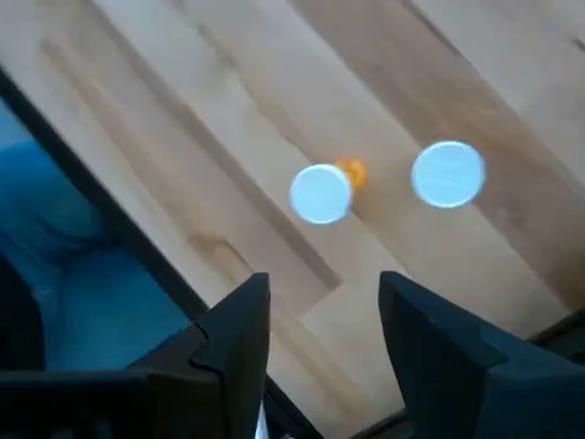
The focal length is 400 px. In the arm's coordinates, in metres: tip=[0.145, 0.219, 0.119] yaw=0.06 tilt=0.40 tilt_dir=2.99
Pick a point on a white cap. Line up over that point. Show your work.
White cap: at (322, 188)
Spot straight below the gripper: (398, 194)
Error right in the picture ≈ -0.025 m
Error up in the picture ≈ 0.014 m
Picture right, in the arm's axes = (cos(yaw), sin(yaw)) = (cos(0.06), sin(0.06)) = (0.998, 0.060)
Picture up, in the arm's axes = (-sin(yaw), cos(yaw)) = (-0.060, 0.998)
Move = error right * picture right + error up * picture up = -0.025 * (0.998, 0.060) + 0.014 * (-0.060, 0.998) = (-0.026, 0.012) m
New position = tip + move = (0.145, 0.219) + (-0.026, 0.012) = (0.119, 0.231) m
Length of the move = sqrt((-0.026)^2 + 0.012^2) = 0.029 m
Lined up already (within 0.02 m)? 0.029 >= 0.02, so no
